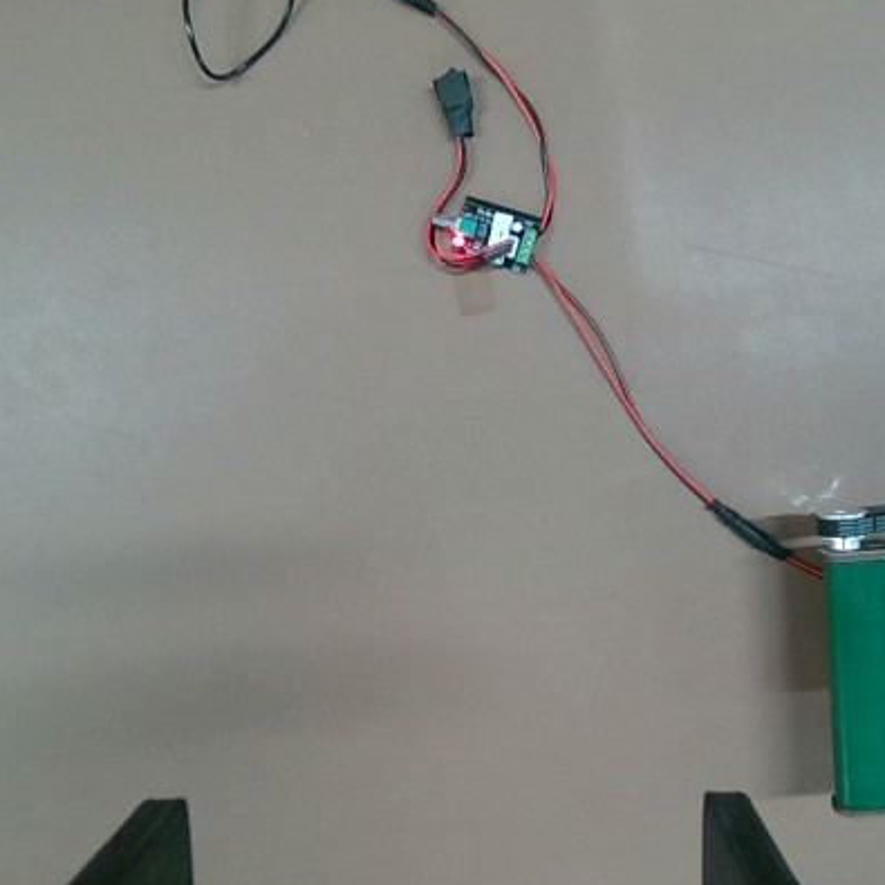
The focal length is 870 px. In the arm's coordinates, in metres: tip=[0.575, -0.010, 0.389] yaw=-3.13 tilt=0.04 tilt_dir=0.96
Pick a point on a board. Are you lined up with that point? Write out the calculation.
Board: pixel (496, 236)
Going straight down, the gripper lands at: (504, 511)
Offset right in the picture ≈ -0.001 m
Offset up in the picture ≈ 0.171 m
Picture right, in the arm's axes = (cos(yaw), sin(yaw)) = (cos(-3.13), sin(-3.13)) = (-1.000, -0.012)
Picture up, in the arm's axes = (-sin(yaw), cos(yaw)) = (0.012, -1.000)
Move = offset right × picture right + offset up × picture up = -0.001 × (-1.000, -0.012) + 0.171 × (0.012, -1.000) = (0.003, -0.171) m
New position = tip + move = (0.575, -0.010) + (0.003, -0.171) = (0.578, -0.181) m
Length of the move = √(0.003² + (-0.171)²) = 0.171 m
Lined up (within 0.02 m)? 0.171 ≥ 0.02, so no
